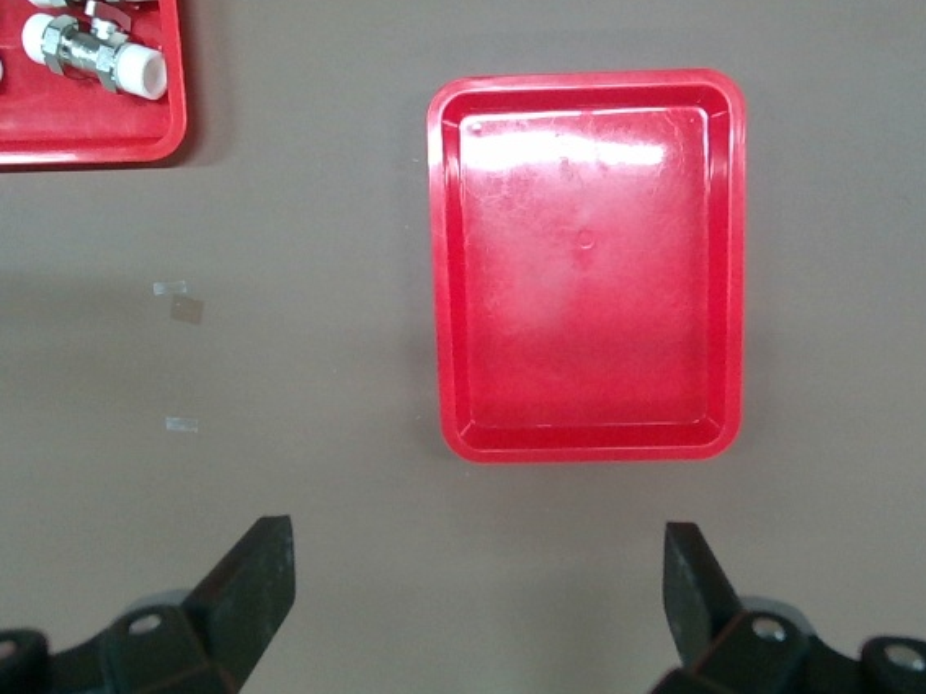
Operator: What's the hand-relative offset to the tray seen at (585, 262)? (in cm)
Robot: 6.7cm right, 5.1cm up and 41.0cm forward.
